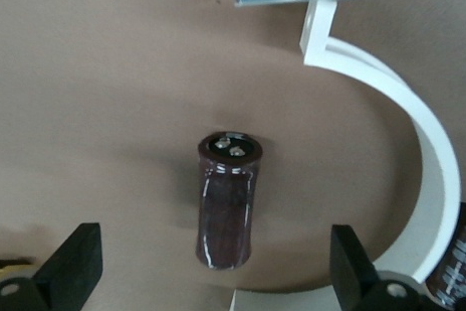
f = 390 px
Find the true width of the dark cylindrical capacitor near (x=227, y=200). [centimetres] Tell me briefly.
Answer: roughly 2.5 cm
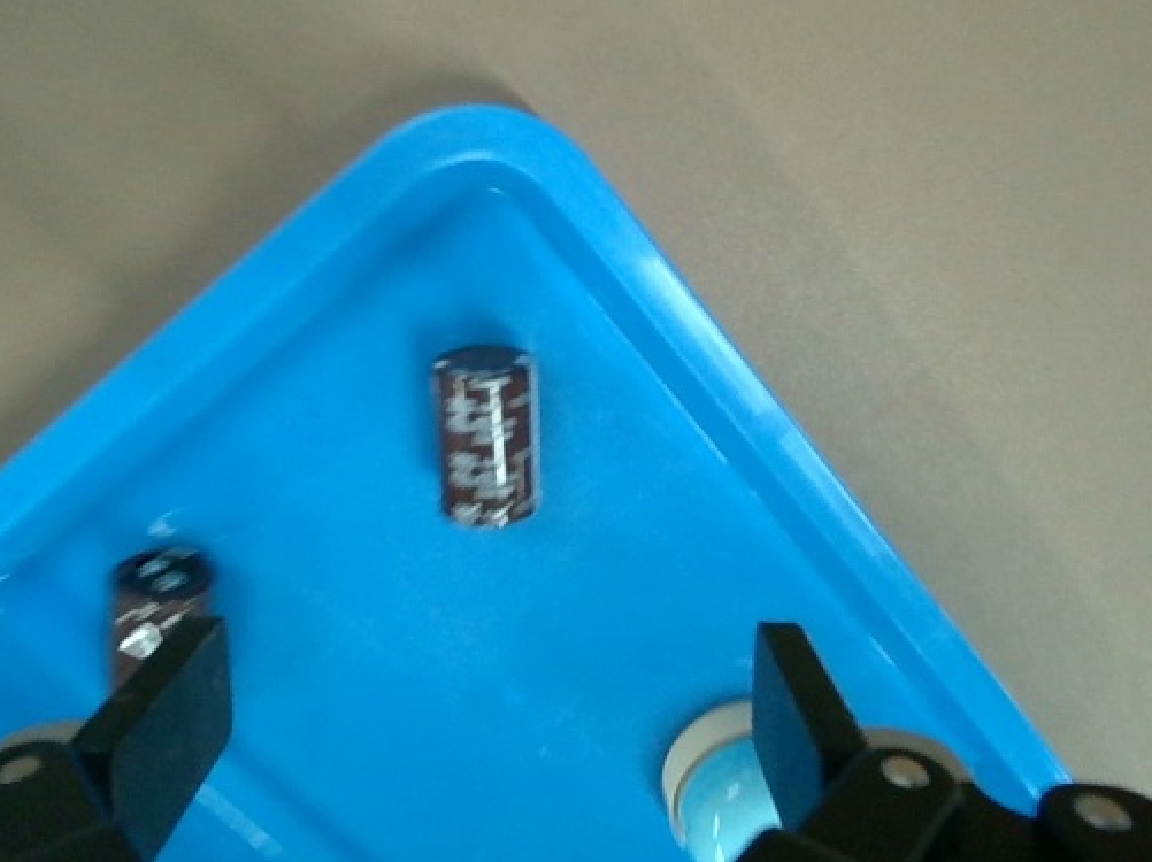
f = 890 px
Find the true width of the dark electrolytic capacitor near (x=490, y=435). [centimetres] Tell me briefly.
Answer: roughly 2.7 cm
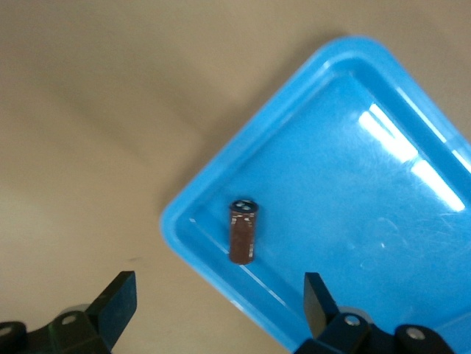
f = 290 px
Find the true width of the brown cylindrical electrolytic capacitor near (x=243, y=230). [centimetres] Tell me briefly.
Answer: roughly 2.4 cm
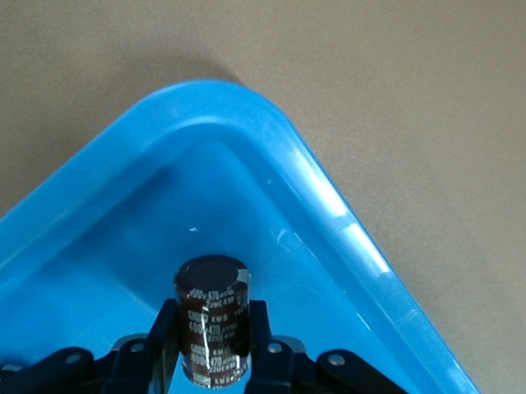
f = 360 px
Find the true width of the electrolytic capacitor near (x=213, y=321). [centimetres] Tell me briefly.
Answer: roughly 2.7 cm
